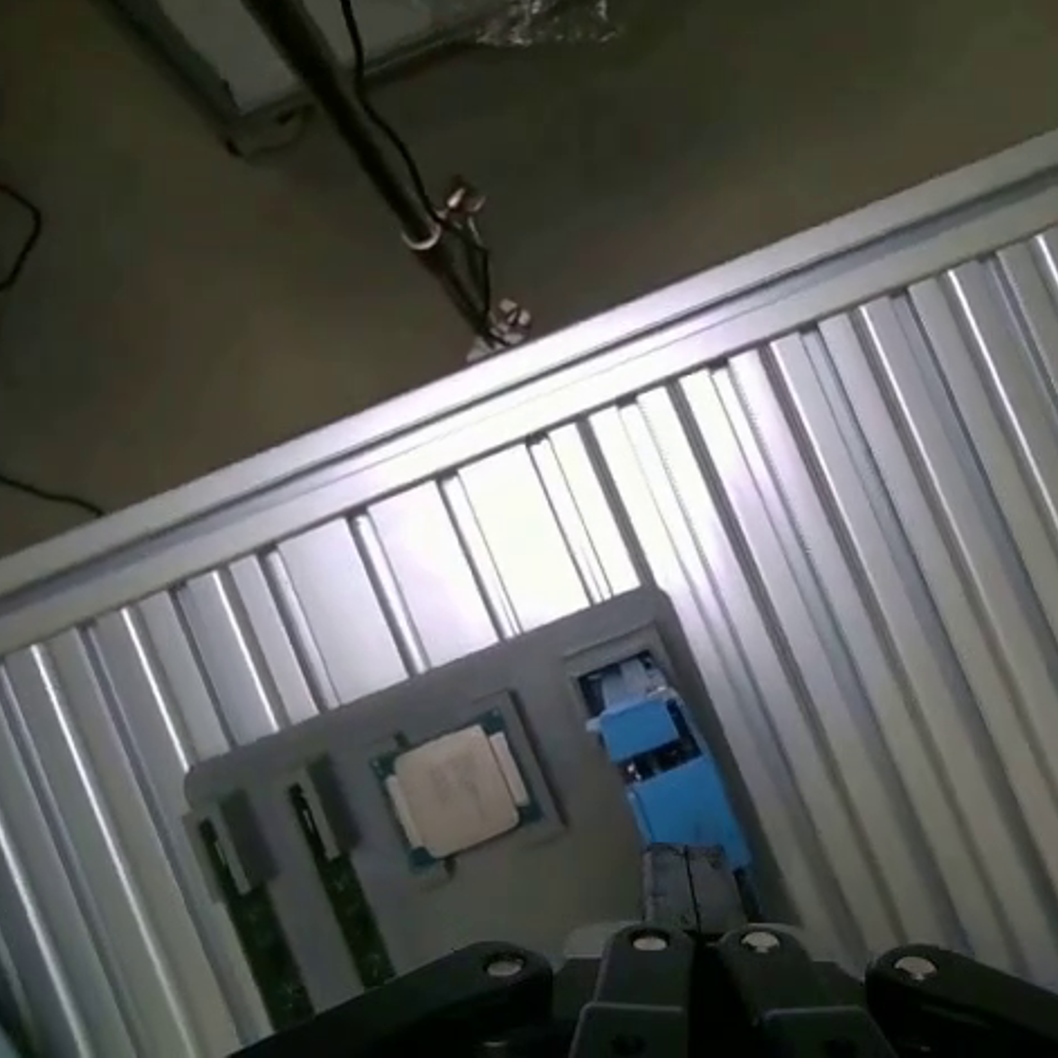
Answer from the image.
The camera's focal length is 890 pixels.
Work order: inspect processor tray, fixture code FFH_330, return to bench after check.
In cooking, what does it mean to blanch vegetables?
It means to boil them briefly and then cool them quickly, usually in ice water.
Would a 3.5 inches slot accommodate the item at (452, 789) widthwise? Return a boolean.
True
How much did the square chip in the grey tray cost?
The photo doesn't show what the chip cost, so I can't tell.
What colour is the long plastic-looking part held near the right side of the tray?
It is blue.
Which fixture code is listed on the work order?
The fixture code listed is FFH_330.
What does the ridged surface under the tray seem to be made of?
It seems to be made of metal, possibly aluminium.
